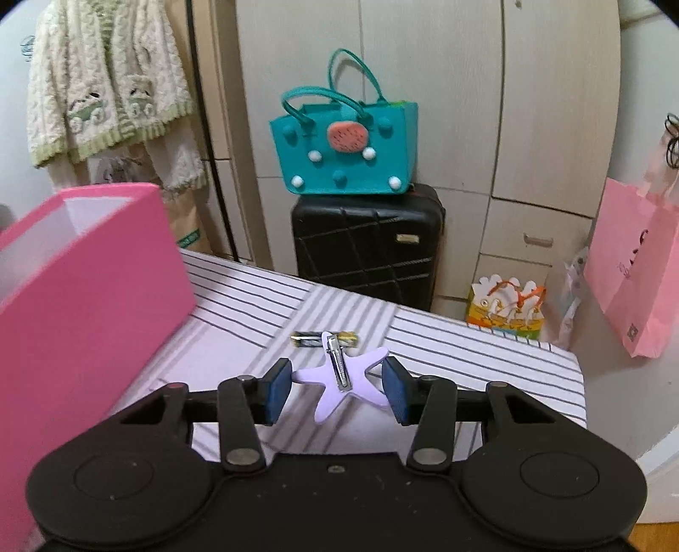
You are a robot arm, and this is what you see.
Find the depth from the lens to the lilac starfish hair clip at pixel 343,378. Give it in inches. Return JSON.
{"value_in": 6}
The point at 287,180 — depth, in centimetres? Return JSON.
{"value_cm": 71}
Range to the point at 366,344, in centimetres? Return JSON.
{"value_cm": 21}
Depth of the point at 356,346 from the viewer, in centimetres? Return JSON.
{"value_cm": 21}
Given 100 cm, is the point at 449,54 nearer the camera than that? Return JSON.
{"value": true}
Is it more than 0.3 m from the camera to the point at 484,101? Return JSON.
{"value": true}
